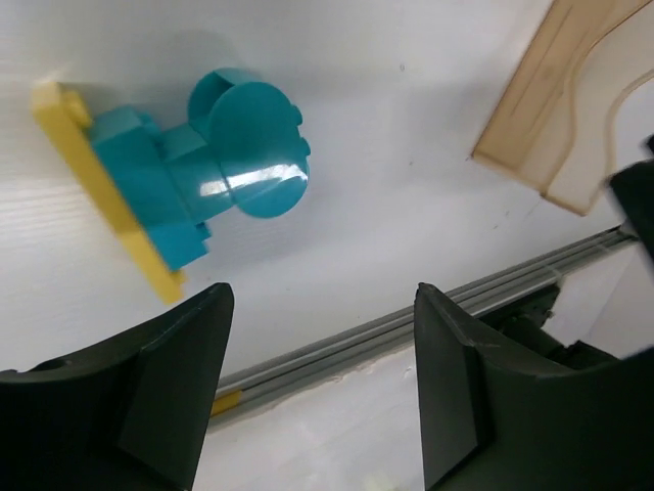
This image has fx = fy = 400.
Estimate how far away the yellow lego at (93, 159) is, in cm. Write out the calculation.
Physical size ~ 9.4 cm
Endpoints: (40, 82), (180, 285)
Size in the image = sqrt((180 - 40)**2 + (285 - 82)**2) = 247 px
Depth = focal length * physical size / size in the image = 400 * 9.4 / 247 = 15.2 cm
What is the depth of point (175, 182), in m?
0.16
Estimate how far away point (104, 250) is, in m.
0.19
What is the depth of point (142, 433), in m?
0.08
